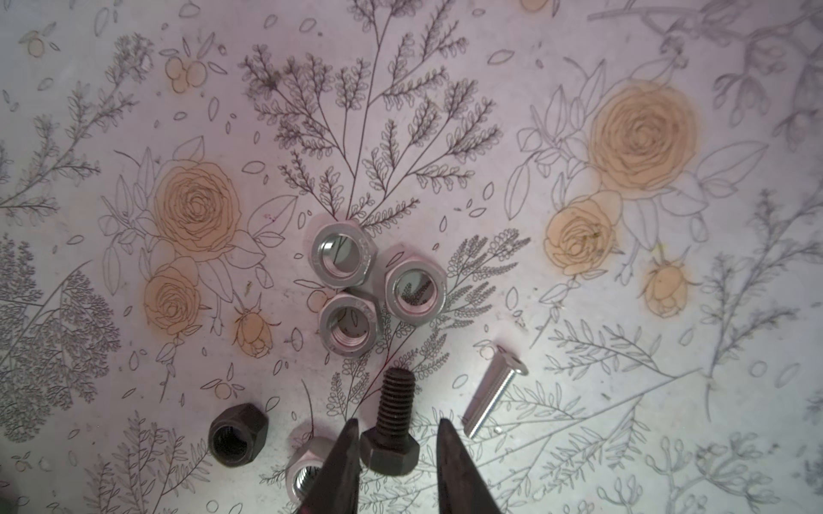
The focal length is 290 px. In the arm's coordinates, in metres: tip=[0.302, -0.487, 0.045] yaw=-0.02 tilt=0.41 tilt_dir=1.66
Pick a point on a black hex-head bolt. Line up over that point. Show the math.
Black hex-head bolt: pixel (396, 400)
Where the gripper would land: (405, 401)
Error right in the image ≈ -0.004 m
Error up in the image ≈ 0.000 m
Image right, in the arm's axes = (cos(yaw), sin(yaw)) = (cos(-0.02), sin(-0.02)) = (1.000, -0.020)
Image up, in the arm's axes = (-sin(yaw), cos(yaw)) = (0.020, 1.000)
Move = error right × image right + error up × image up = -0.004 × (1.000, -0.020) + 0.000 × (0.020, 1.000) = (-0.004, 0.000) m
Target = tip + move = (0.302, -0.487) + (-0.004, 0.000) = (0.298, -0.487) m
Distance to move = √((-0.004)² + 0.000²) = 0.004 m
Already lined up (within 0.02 m)? 0.004 < 0.02, so yes
